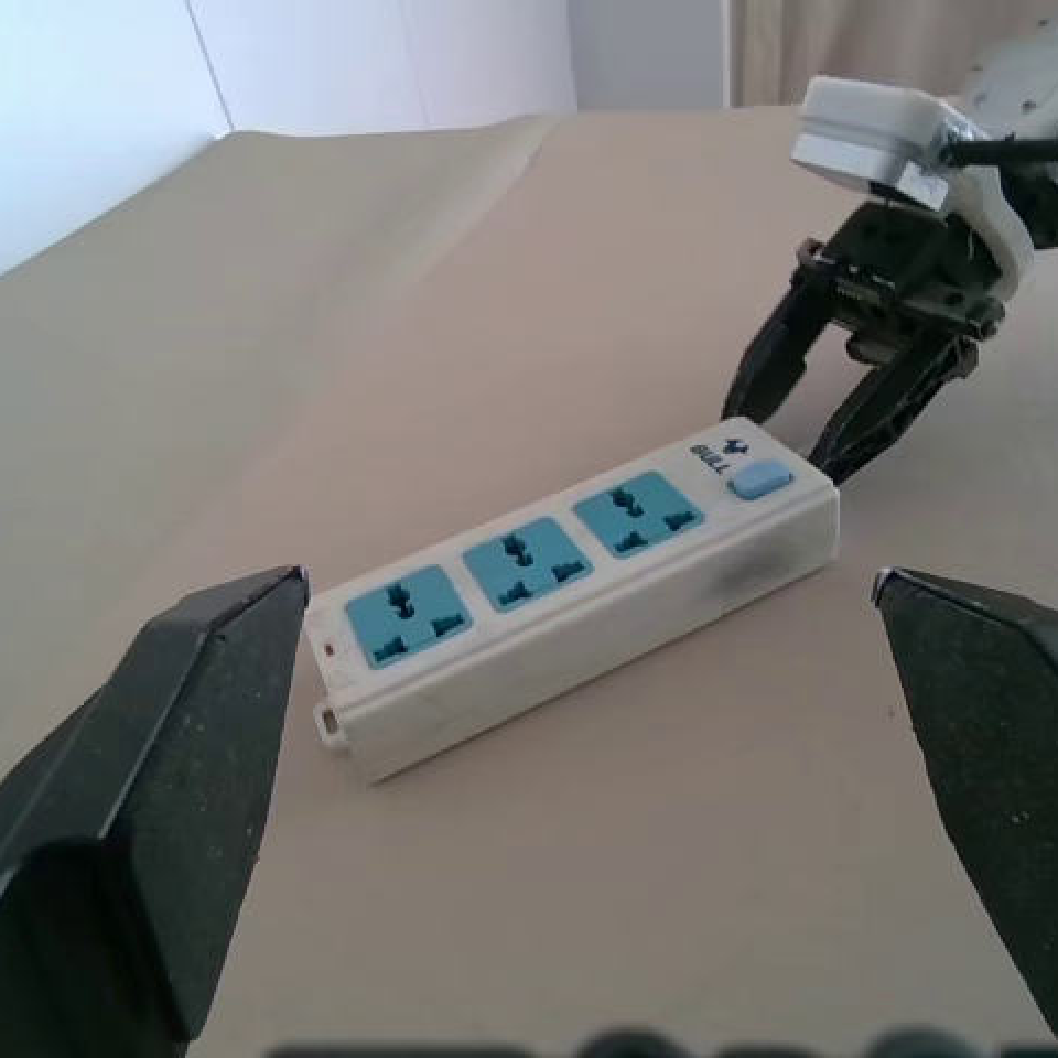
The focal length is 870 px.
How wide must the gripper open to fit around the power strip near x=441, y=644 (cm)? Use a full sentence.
Side to side, the width of the power strip near x=441, y=644 is about 6.2 cm.
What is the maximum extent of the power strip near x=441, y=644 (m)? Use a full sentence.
The estimated length of the power strip near x=441, y=644 is 0.179 m.
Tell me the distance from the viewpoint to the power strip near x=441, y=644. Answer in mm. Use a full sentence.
The distance between the lens and the power strip near x=441, y=644 is 263 mm.
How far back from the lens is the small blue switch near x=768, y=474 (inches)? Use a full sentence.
In camera coordinates, the small blue switch near x=768, y=474 has a depth of 11.5 in.
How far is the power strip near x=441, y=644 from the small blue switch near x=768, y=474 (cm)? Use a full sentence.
The distance of the power strip near x=441, y=644 from the small blue switch near x=768, y=474 is about 12.4 cm.
